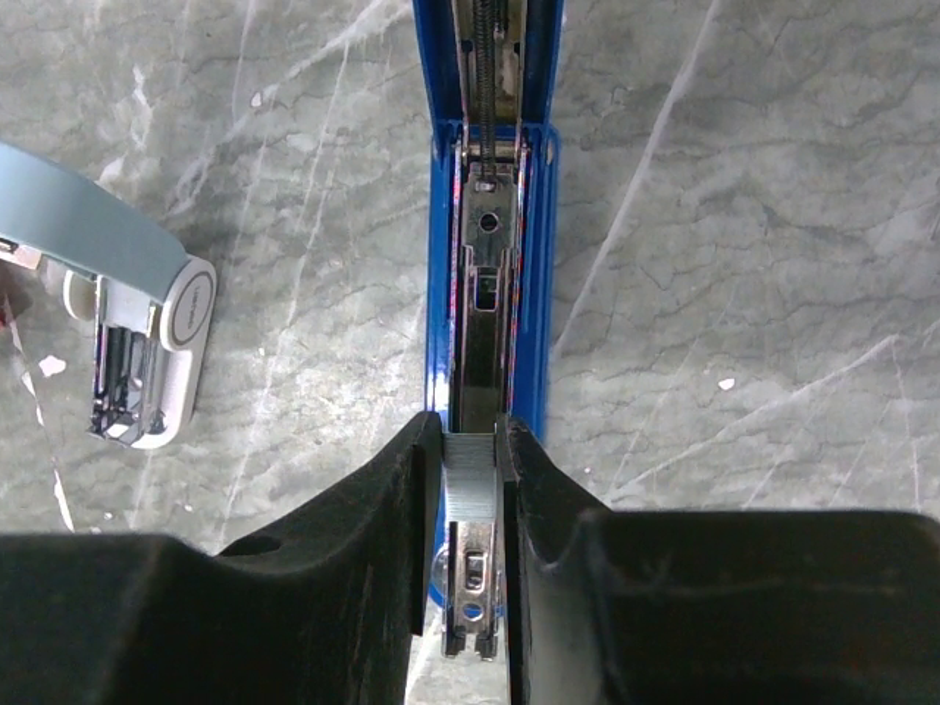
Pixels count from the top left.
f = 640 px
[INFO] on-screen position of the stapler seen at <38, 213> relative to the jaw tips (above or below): above
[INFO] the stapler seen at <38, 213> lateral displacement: left by 0.072 metres
